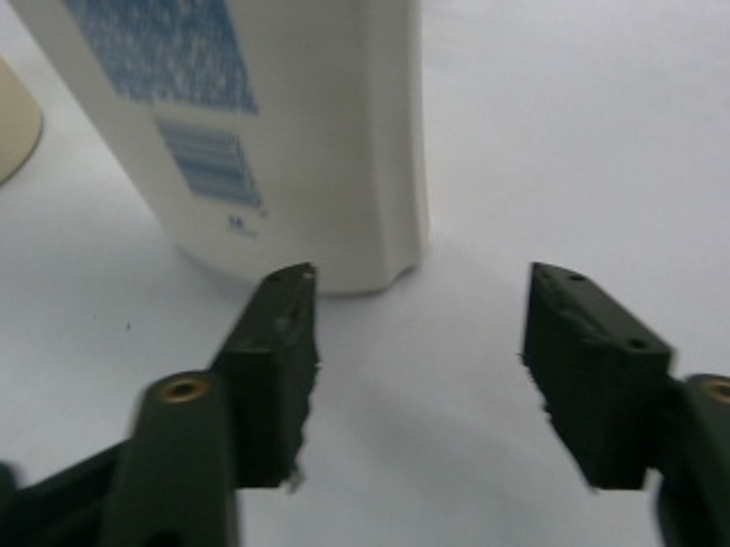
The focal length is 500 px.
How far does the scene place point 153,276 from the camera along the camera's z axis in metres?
0.187

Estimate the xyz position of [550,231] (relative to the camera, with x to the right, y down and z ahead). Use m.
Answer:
(0.070, -0.016, 0.183)

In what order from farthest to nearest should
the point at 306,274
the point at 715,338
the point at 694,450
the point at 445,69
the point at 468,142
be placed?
the point at 445,69 > the point at 468,142 > the point at 715,338 > the point at 306,274 > the point at 694,450

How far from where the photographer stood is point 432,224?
0.189 meters

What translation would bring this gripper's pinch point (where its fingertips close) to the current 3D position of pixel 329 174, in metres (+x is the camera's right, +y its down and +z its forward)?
(-0.021, -0.033, 0.019)

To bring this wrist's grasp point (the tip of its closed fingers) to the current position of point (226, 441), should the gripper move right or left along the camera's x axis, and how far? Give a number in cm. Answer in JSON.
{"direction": "left", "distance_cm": 2.8}

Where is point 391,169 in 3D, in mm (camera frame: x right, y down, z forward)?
(7, -28, 134)

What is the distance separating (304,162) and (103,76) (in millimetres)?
53

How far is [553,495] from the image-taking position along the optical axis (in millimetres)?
141

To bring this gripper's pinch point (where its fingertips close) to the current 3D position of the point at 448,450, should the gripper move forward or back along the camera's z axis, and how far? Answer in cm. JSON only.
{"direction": "forward", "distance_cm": 3.7}

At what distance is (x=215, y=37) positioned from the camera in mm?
105

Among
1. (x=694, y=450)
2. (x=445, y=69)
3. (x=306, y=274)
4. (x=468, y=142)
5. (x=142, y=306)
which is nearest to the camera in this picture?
(x=694, y=450)

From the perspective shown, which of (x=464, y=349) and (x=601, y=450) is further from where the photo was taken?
(x=464, y=349)

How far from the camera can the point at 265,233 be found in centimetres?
15.4

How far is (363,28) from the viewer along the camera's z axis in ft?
0.333

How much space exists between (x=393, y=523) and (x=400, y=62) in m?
0.122

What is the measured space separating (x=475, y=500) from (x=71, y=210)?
188 mm

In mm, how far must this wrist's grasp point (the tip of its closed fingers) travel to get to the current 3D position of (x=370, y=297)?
64

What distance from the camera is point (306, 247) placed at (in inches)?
6.13

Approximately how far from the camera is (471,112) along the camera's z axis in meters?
0.216

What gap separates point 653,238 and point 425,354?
0.096 metres

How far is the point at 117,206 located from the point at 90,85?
0.085m

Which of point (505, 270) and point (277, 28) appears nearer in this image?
point (277, 28)

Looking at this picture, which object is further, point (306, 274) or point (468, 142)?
point (468, 142)

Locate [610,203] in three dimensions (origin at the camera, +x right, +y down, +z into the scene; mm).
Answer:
(94, -27, 187)

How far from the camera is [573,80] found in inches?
8.69

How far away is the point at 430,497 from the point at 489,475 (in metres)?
0.019
